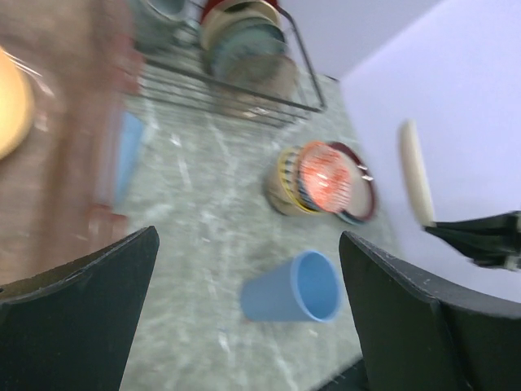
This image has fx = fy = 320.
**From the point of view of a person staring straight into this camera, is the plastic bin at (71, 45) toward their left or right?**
right

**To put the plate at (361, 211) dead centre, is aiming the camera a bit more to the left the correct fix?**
no

